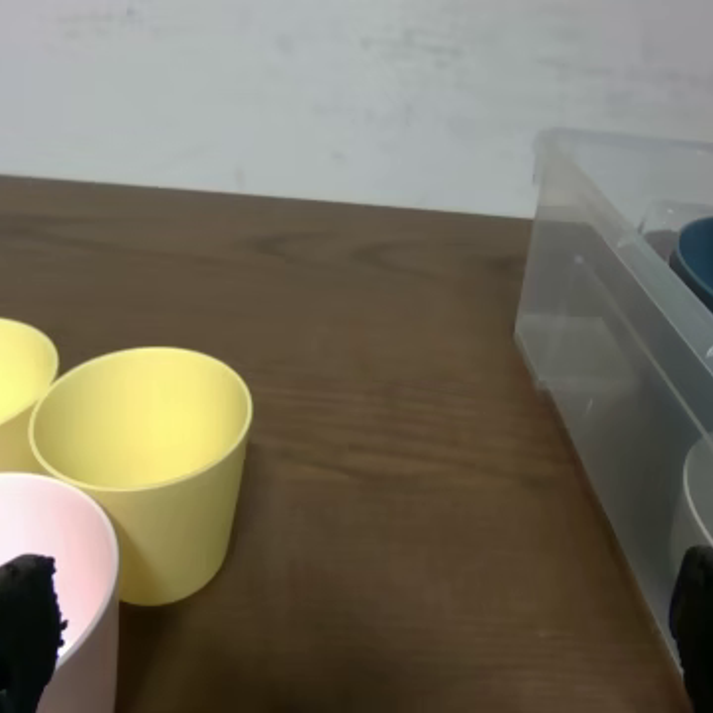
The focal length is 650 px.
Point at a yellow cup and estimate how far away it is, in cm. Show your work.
Position in the image: (143, 416)
Endpoints: (102, 356), (222, 557)
Size in the image = sqrt((222 - 102)**2 + (557 - 356)**2) = 234 px
Actual size ~ 9.5 cm
Depth = focal length * actual size / size in the image = 650 * 9.5 / 234 = 26.4 cm
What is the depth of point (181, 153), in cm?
57.7
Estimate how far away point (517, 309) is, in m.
0.445
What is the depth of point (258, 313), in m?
0.445
